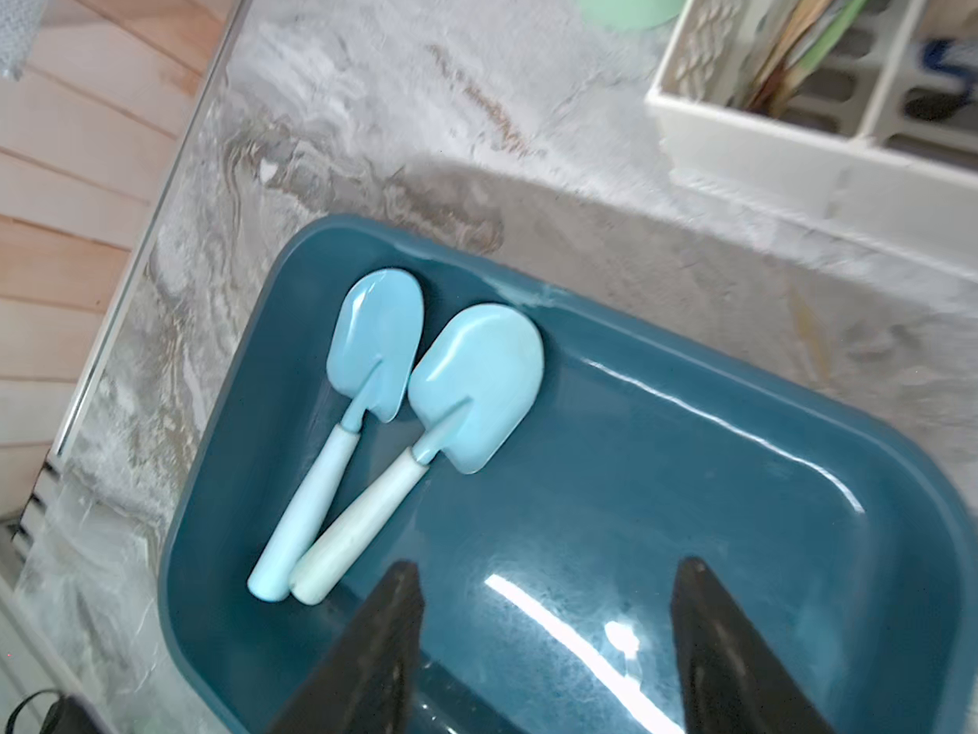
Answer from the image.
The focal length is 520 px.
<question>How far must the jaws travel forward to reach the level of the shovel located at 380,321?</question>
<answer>about 22.7 centimeters</answer>
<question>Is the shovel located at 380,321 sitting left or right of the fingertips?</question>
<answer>left</answer>
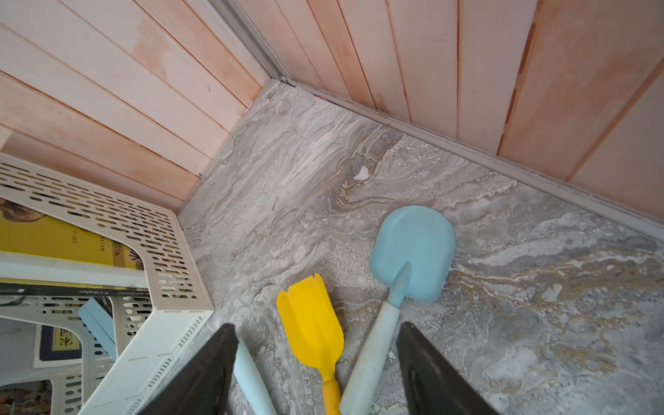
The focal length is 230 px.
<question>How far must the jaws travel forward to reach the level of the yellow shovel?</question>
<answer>about 12.3 centimeters</answer>
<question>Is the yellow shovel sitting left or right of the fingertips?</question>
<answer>left</answer>
